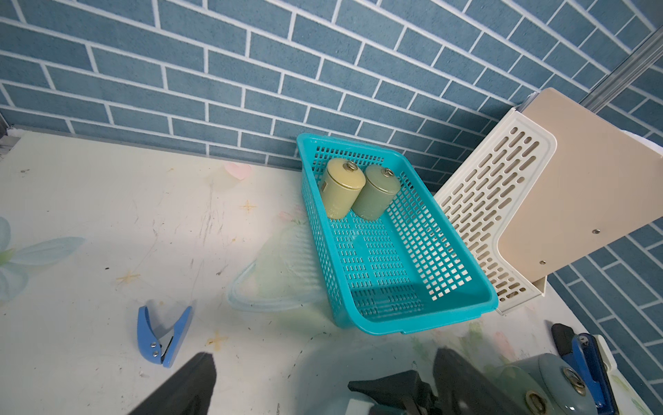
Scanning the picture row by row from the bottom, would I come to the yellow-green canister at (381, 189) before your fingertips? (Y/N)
N

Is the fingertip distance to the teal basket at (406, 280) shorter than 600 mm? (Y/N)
Y

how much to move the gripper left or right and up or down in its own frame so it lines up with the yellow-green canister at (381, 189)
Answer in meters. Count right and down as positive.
0.111, 0.065

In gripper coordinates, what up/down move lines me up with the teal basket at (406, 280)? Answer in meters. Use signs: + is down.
0.208

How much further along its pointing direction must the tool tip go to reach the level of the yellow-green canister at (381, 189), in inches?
14.5

